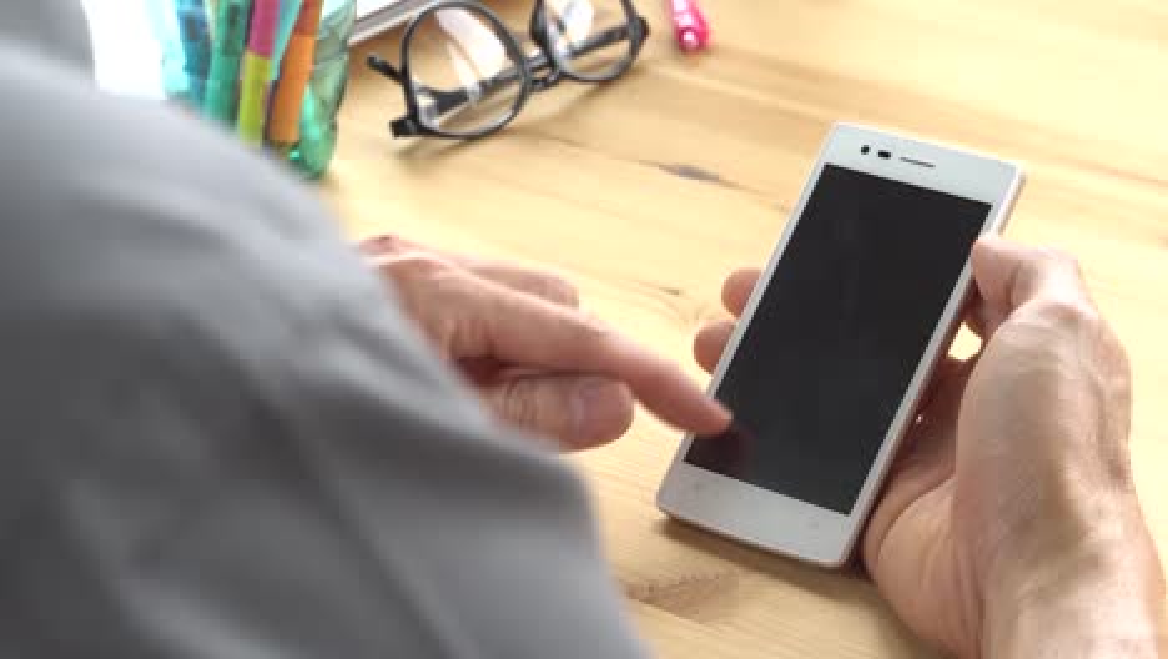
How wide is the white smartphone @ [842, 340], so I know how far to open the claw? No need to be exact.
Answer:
57mm
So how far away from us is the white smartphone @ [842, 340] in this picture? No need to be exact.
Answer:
905mm
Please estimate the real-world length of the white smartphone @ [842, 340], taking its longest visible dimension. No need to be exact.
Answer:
128mm
